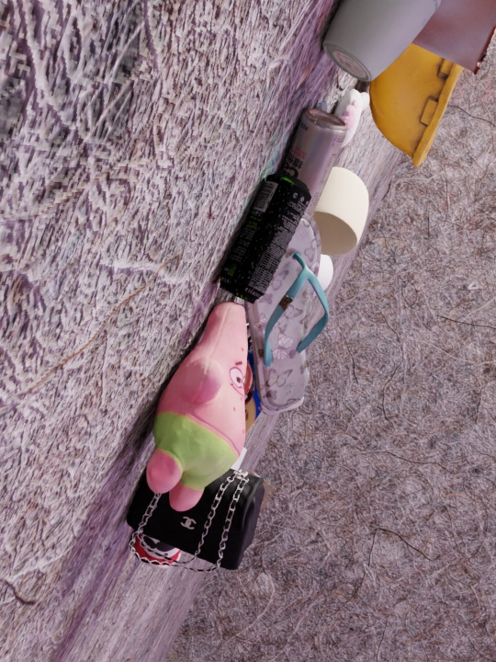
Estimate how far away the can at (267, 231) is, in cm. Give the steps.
Edges: (294, 179), (235, 295)
Physical size ≈ 13.8 cm
Size in pixels = sqrt((294 - 235)^2 + (295 - 179)^2) = 130 px
Focal length ≈ 840 px
Depth = focal length * physical size / size in pixels = 840 * 13.8 / 130 = 89.2 cm
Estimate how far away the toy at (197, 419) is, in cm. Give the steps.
Edges: (221, 303), (185, 510)
Physical size ≈ 22.9 cm
Size in pixels = sqrt((221 - 185)^2 + (510 - 303)^2) = 210 px
Depth = focal length * physical size / size in pixels = 840 * 22.9 / 210 = 91.6 cm
